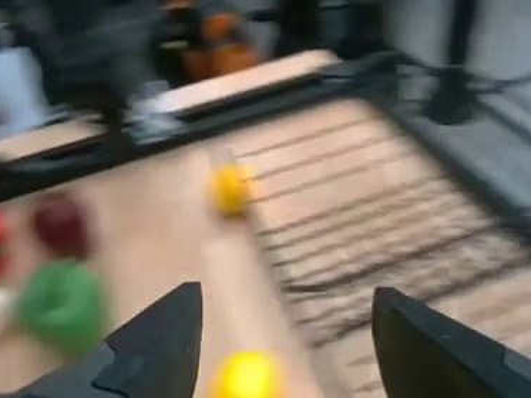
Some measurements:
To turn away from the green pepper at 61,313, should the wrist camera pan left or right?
right

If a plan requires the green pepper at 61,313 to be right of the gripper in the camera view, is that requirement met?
no

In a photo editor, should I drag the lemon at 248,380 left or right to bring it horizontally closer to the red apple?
left

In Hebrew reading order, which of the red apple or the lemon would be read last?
the red apple

